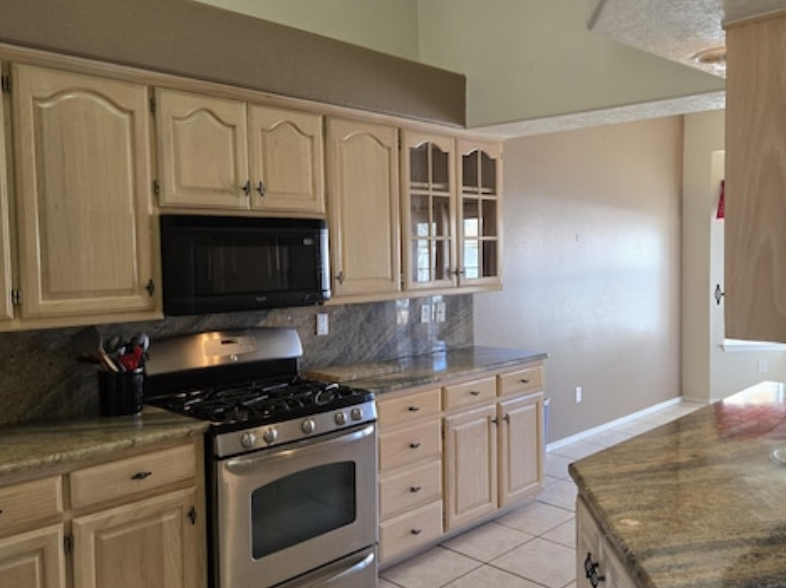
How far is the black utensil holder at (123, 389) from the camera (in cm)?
250.6
